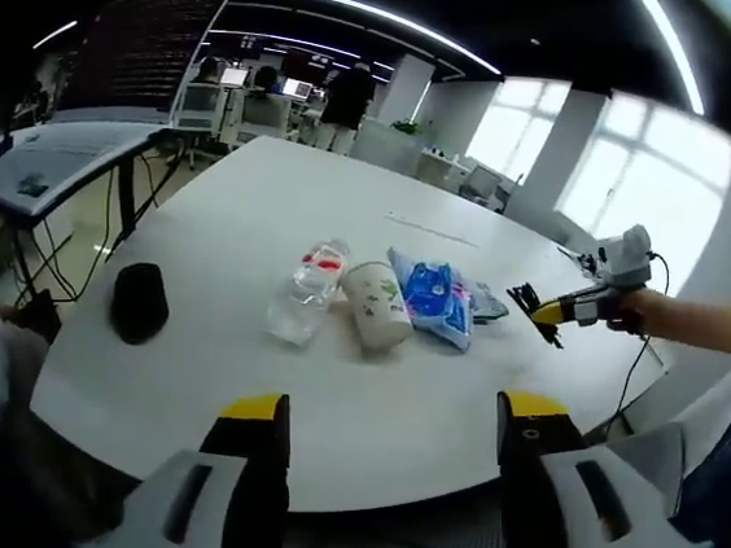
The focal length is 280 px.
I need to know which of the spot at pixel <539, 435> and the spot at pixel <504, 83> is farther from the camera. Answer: The spot at pixel <504, 83>.
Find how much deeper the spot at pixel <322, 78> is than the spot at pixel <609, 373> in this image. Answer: Around 2.348 meters.
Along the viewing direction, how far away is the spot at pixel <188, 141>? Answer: Around 2.224 meters.
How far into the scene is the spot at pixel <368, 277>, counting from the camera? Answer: Around 0.301 meters.
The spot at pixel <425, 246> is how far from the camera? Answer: Around 0.581 meters.
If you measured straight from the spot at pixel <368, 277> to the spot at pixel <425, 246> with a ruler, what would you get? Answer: Around 0.314 meters.
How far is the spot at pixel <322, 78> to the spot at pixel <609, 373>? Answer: Around 3.736 meters.
